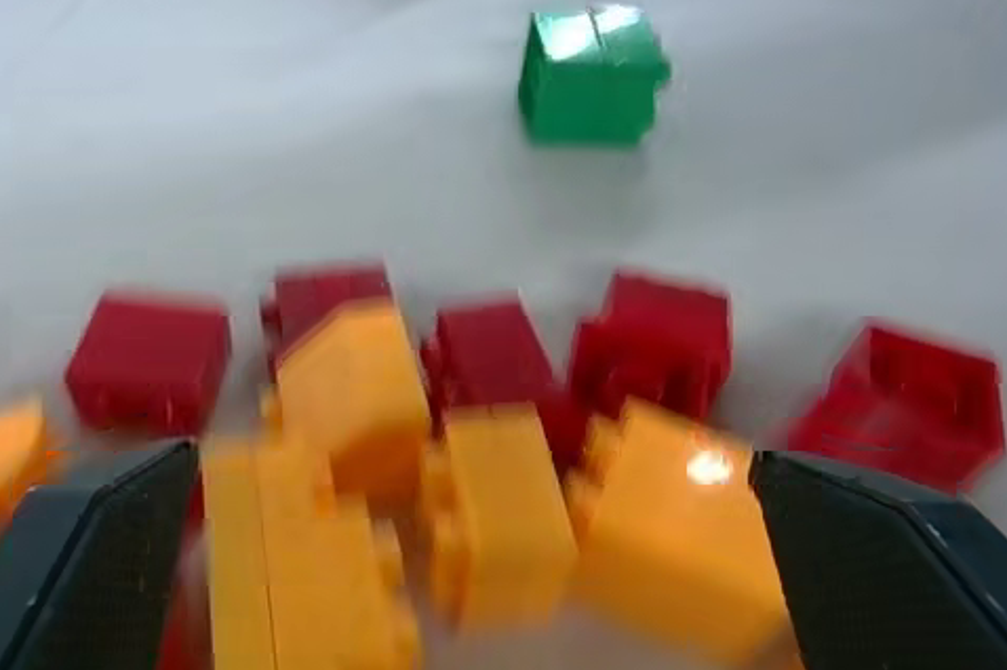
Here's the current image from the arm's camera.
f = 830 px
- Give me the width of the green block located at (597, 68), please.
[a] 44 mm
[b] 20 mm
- a
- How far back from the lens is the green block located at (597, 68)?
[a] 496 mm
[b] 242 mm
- b
